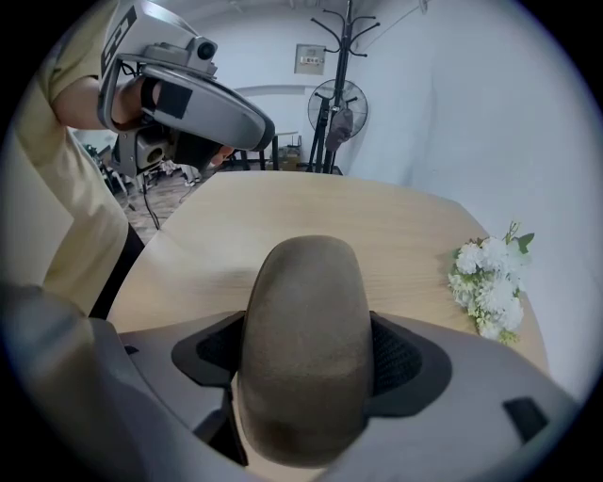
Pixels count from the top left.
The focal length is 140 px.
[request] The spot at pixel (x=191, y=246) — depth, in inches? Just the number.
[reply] 8.1
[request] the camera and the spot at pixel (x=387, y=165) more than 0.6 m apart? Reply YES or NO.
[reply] YES
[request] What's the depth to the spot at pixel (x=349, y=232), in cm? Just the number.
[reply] 24.7
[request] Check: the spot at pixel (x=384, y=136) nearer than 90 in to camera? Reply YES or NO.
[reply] YES
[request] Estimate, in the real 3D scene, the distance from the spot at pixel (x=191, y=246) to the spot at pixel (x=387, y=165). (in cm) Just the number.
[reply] 150.5
